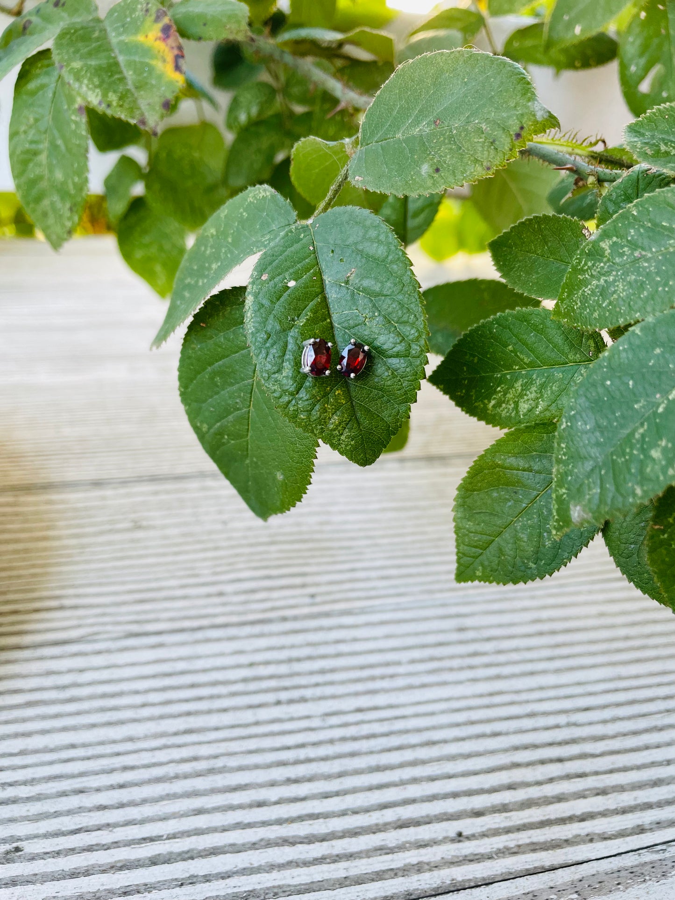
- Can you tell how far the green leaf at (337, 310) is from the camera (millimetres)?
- 224 millimeters.
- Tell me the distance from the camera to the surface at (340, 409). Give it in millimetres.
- 220 millimeters.
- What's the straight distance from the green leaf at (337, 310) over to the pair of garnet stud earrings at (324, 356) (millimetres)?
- 13 millimeters.
